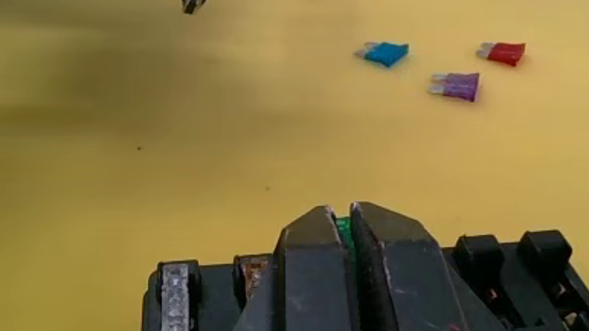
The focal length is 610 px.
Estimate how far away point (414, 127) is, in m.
0.213
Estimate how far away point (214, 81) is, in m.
0.233
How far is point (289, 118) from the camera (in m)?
0.214
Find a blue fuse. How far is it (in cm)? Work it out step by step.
Position in the image: (386, 54)
Edge pixels: (357, 55), (405, 55)
Size in pixels = 405 - 357 = 48 px
Physical size ~ 2.0 cm
Depth = focal length * physical size / size in pixels = 610 * 2.0 / 48 = 25.4 cm
